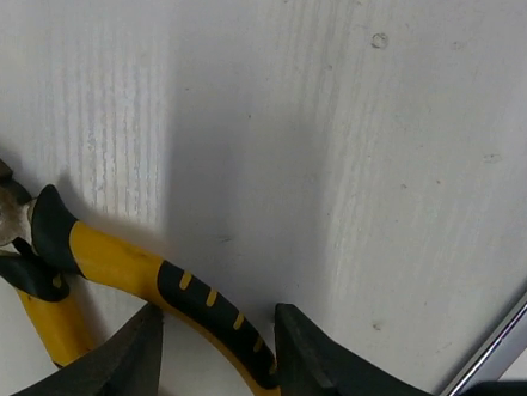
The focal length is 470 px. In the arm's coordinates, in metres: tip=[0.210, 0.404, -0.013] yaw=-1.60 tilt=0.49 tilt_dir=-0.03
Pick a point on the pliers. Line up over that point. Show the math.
Pliers: at (35, 243)
Spot straight below the gripper: (217, 313)
Offset right in the picture ≈ -0.049 m
Offset up in the picture ≈ 0.029 m
Picture right, in the arm's axes = (cos(yaw), sin(yaw)) = (cos(-1.60), sin(-1.60)) = (-0.029, -1.000)
Picture up, in the arm's axes = (-sin(yaw), cos(yaw)) = (1.000, -0.029)
Move = offset right × picture right + offset up × picture up = -0.049 × (-0.029, -1.000) + 0.029 × (1.000, -0.029) = (0.030, 0.048) m
New position = tip + move = (0.210, 0.404) + (0.030, 0.048) = (0.240, 0.452) m
Distance to move = √(0.030² + 0.048²) = 0.057 m
Lined up before moving (within 0.02 m)? 0.057 ≥ 0.02, so no
